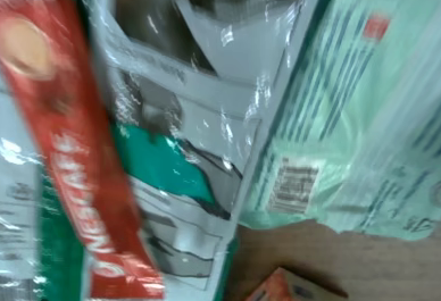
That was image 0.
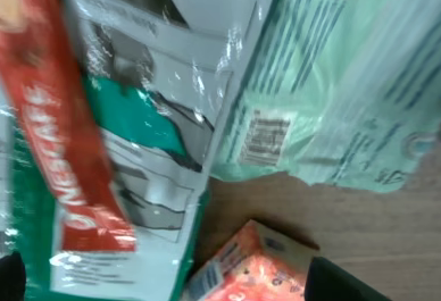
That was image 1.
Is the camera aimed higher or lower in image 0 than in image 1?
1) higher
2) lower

1

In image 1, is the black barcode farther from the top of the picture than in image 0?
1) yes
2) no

2

